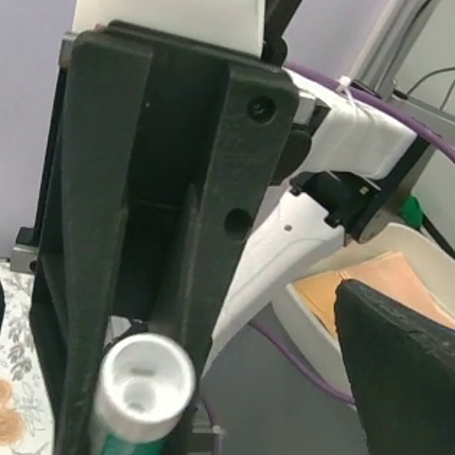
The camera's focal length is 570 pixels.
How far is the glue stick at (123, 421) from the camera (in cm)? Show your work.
Physical size: about 1.7 cm
Edge pixels: (93, 415), (169, 432)
Size in pixels = sqrt((169 - 93)^2 + (432 - 415)^2) = 78 px
Depth = focal length * physical size / size in pixels = 570 * 1.7 / 78 = 12.4 cm
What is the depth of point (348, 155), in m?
0.428
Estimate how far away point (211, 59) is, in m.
0.162
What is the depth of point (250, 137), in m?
0.158
